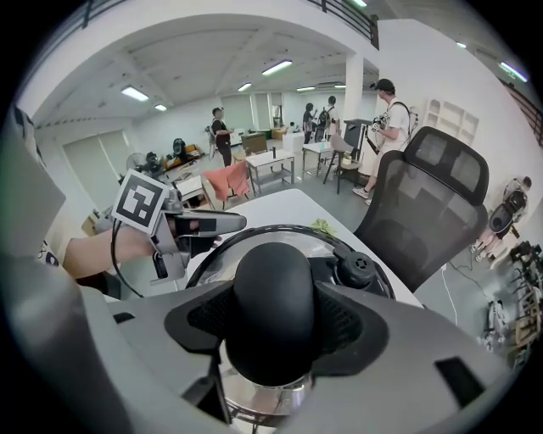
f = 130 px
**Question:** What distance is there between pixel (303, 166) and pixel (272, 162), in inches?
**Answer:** The vector from pixel (303, 166) to pixel (272, 162) has a length of 40.6 in.

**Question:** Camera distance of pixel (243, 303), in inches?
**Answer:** The z-distance from the camera to pixel (243, 303) is 3.4 in.

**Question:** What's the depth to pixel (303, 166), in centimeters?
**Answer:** Pixel (303, 166) sits 256.6 cm from the camera.

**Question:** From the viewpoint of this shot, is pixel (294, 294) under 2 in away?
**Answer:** nope

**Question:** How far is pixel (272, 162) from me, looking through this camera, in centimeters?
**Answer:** The z-distance from the camera to pixel (272, 162) is 179.0 cm.

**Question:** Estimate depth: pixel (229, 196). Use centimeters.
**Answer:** The depth of pixel (229, 196) is 211.2 cm.

